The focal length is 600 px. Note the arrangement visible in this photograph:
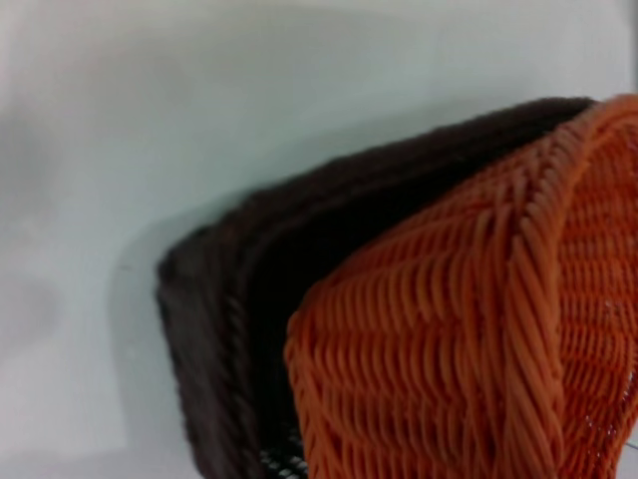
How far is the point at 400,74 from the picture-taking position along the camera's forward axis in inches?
14.48

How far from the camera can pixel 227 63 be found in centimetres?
28.9

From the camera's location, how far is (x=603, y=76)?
53.7cm

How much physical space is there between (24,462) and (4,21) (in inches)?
7.15

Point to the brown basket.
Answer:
[258,269]

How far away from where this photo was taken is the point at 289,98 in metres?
0.317

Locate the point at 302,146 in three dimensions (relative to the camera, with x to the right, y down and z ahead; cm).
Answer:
(-1.3, -5.2, 32.9)

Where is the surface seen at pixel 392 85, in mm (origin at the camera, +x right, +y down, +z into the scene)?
(40, -94, 365)

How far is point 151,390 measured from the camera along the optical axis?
0.977 ft

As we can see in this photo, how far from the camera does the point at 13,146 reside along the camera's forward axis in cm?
23.6

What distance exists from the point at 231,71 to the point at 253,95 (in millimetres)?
17

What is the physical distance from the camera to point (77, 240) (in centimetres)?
25.9

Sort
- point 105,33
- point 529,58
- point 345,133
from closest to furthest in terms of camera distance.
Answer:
point 105,33 < point 345,133 < point 529,58

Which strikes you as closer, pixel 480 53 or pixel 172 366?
pixel 172 366

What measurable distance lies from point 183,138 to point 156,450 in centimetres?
15.6

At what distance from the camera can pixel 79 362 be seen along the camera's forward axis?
27.1 centimetres

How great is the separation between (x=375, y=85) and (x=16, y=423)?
0.828 ft

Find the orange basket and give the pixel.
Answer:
(450, 348)

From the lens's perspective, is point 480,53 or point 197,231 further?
point 480,53
